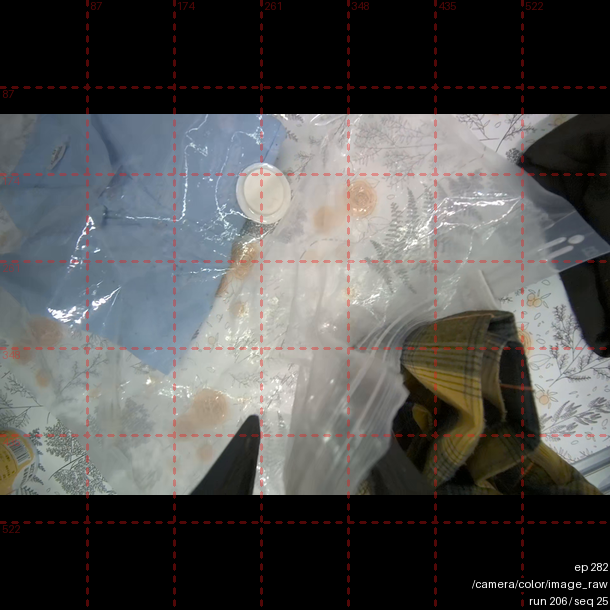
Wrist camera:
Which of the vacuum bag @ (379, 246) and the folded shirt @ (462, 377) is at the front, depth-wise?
the folded shirt
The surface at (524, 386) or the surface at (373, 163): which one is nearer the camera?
the surface at (524, 386)
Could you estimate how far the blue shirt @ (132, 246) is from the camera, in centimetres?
25.2 cm
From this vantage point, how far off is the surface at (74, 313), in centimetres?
25.9 cm
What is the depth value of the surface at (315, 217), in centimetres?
24.4 cm
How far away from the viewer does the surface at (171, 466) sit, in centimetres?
27.1 cm
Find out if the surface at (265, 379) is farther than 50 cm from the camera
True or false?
false
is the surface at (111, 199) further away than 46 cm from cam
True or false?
false
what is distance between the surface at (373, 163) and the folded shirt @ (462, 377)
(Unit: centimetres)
21.8 cm
